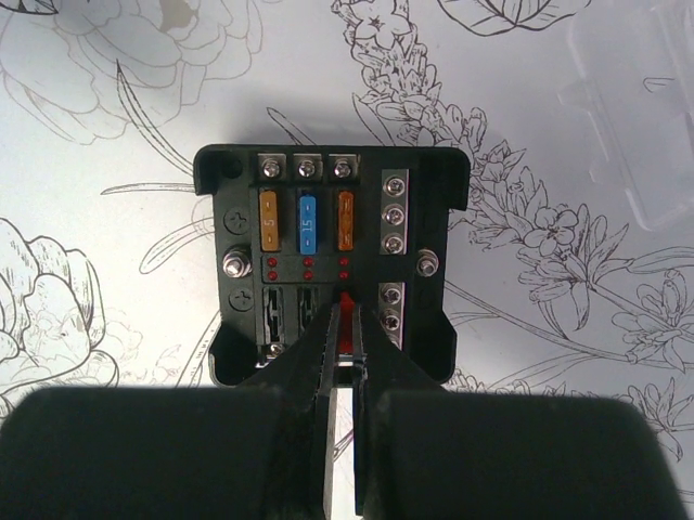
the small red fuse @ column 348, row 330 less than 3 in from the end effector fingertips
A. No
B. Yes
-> B
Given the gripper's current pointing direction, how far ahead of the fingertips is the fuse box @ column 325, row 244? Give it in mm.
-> 18 mm
